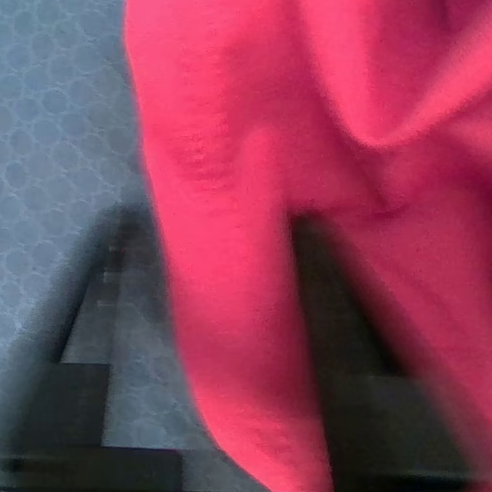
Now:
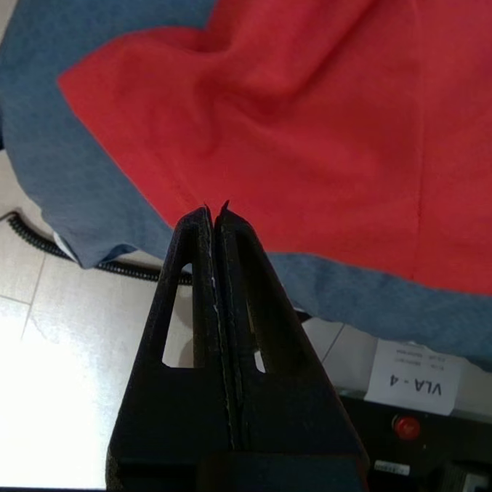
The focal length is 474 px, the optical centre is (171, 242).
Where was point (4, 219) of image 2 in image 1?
out of view
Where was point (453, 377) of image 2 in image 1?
out of view
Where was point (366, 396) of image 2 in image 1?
out of view
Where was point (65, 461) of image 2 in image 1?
out of view
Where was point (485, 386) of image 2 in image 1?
out of view
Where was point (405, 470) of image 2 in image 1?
out of view
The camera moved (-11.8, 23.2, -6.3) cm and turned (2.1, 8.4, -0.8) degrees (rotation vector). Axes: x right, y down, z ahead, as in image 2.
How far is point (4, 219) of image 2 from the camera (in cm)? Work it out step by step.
In image 1: out of view, so can't triangulate
Depth ≈ 79.3 cm
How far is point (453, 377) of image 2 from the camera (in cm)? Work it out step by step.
In image 1: out of view, so can't triangulate
Depth ≈ 54.4 cm
